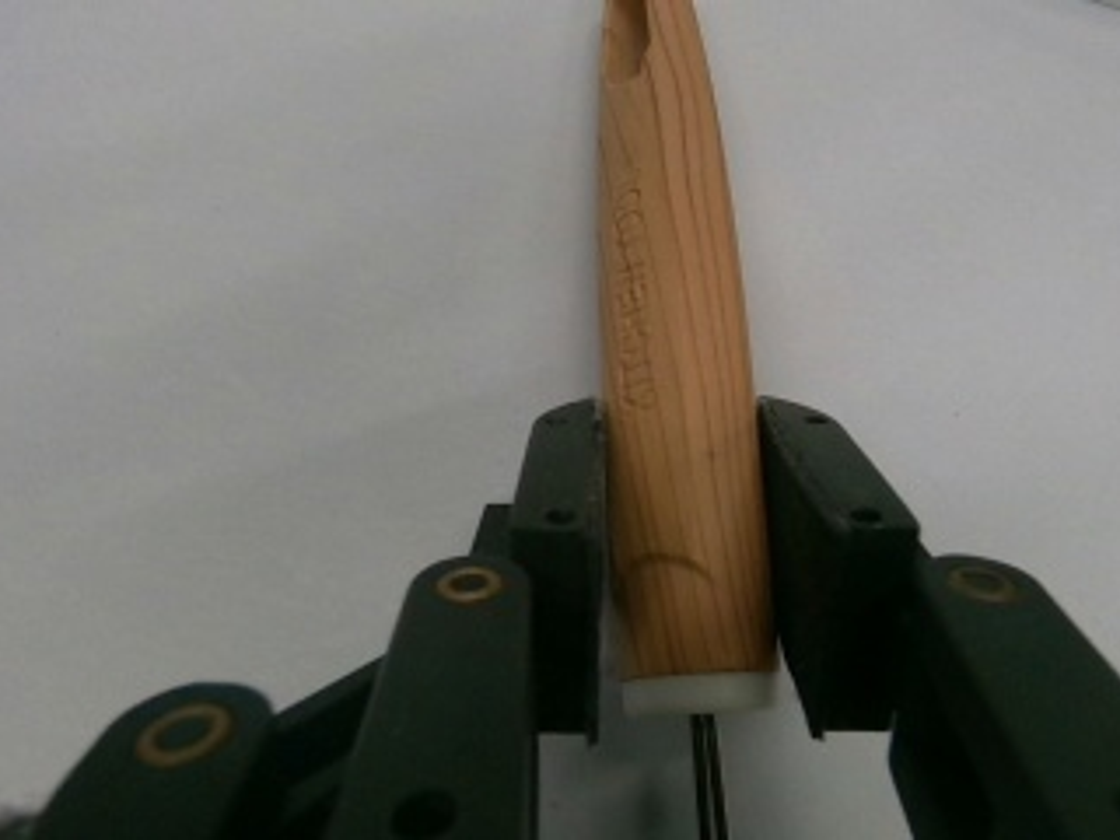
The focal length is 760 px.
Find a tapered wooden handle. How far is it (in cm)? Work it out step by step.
Location: (687, 544)
Edges: (603, 342), (743, 332)
Apparent span = sqrt((743 - 603)^2 + (342 - 332)^2) = 140 px
Actual span ≈ 1.7 cm
Depth = focal length * actual span / apparent span = 760 * 1.7 / 140 = 9.2 cm
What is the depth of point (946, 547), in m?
0.12
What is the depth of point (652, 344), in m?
0.09
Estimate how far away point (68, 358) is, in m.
0.12
